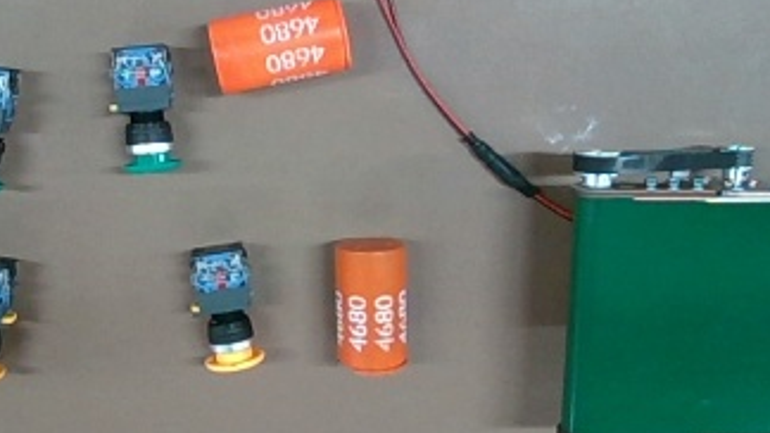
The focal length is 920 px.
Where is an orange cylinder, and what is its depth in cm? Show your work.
Position in the image: (291, 41)
Edges: (215, 58), (347, 31)
Apparent size = sqrt((347 - 215)**2 + (58 - 31)**2) = 135 px
Physical size ~ 8.0 cm
Depth = focal length * physical size / apparent size = 920 * 8.0 / 135 = 54.5 cm
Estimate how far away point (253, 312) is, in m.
0.617
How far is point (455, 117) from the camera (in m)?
0.597
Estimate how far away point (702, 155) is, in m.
0.556
